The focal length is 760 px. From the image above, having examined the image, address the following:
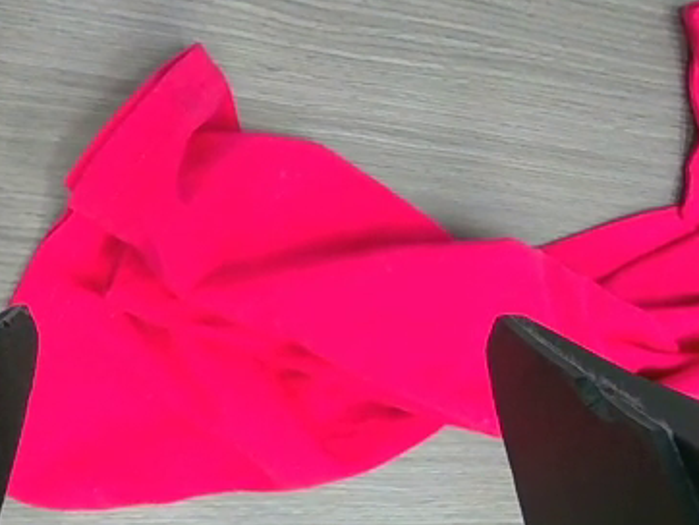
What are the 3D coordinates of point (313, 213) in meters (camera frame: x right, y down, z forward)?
(-0.015, -0.020, 0.313)

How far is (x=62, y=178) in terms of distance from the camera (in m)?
0.300

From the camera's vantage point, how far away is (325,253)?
0.309 metres

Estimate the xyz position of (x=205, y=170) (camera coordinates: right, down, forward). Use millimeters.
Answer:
(-53, -34, 278)

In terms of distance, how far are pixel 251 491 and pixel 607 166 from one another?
239 mm

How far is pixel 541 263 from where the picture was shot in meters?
0.348

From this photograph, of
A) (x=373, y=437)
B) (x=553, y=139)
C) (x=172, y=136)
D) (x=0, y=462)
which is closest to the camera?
(x=0, y=462)

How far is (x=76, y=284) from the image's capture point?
0.982 feet

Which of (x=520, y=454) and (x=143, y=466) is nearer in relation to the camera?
(x=520, y=454)

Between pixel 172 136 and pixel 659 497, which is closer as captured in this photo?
pixel 659 497

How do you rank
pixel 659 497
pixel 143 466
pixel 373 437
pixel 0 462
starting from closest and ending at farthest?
pixel 659 497 → pixel 0 462 → pixel 143 466 → pixel 373 437

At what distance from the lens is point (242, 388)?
0.312 meters

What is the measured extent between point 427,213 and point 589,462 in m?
0.259

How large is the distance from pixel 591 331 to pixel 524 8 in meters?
0.158

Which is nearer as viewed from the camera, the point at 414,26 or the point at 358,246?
the point at 358,246

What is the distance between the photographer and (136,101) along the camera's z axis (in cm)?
29.0

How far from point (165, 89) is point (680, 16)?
11.07 inches

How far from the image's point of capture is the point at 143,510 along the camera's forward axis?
1.072 feet

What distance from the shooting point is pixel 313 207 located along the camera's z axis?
0.313 m

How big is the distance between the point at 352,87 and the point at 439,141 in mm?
50

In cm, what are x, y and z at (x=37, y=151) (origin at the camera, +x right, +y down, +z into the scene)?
(-12.6, -4.5, 29.5)

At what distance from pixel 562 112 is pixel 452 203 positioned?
0.249ft

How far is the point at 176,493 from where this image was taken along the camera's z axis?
316 millimetres
